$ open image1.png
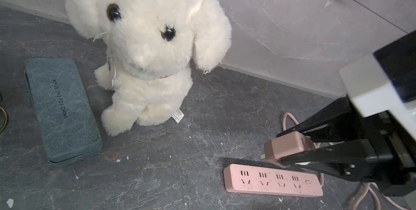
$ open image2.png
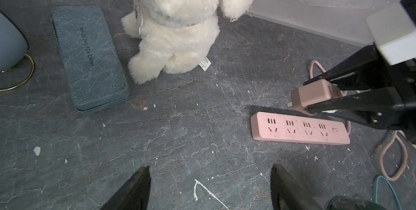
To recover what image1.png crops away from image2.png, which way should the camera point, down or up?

down

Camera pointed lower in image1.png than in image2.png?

no

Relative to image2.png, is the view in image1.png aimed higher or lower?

higher

